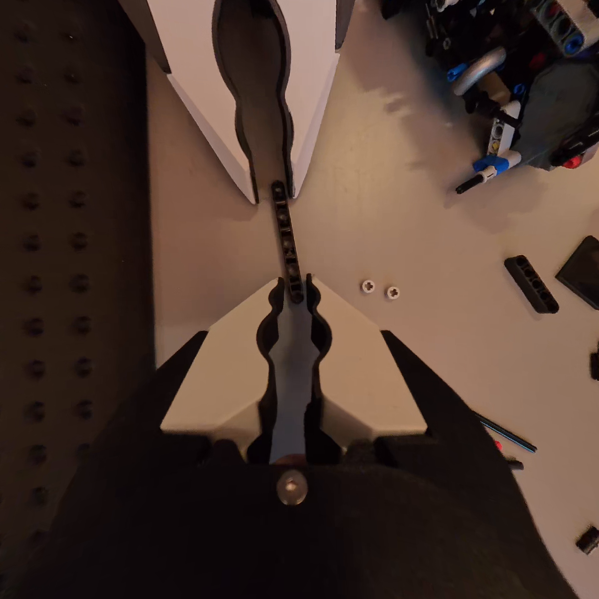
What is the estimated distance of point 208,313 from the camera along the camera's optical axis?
15.6cm

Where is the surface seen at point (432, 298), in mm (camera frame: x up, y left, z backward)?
(0, -81, -160)

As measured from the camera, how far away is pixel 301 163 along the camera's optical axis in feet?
0.454

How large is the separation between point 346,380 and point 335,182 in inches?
5.02

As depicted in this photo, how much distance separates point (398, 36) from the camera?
0.165 metres

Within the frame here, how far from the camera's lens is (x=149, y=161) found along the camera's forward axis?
0.158m

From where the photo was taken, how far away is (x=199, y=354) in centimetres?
8.3

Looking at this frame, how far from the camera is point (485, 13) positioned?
136 millimetres

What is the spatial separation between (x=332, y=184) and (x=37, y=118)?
16.0cm

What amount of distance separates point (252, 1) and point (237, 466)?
241 millimetres

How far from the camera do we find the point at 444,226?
6.39 inches

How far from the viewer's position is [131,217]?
14.5 centimetres

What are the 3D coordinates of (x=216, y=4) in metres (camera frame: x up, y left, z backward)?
(0.103, 0.029, -0.094)

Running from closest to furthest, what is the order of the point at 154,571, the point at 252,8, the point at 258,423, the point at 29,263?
the point at 154,571 < the point at 258,423 < the point at 29,263 < the point at 252,8

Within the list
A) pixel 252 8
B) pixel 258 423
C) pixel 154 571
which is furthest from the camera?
pixel 252 8

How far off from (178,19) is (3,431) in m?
0.201

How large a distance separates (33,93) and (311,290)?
0.177m

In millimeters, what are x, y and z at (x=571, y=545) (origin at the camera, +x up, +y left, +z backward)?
(-147, -161, -156)

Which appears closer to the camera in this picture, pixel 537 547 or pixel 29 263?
pixel 537 547

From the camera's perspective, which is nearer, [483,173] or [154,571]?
[154,571]

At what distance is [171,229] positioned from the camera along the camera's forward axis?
0.157 metres

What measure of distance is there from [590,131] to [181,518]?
0.198 meters

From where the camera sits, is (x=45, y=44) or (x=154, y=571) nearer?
(x=154, y=571)
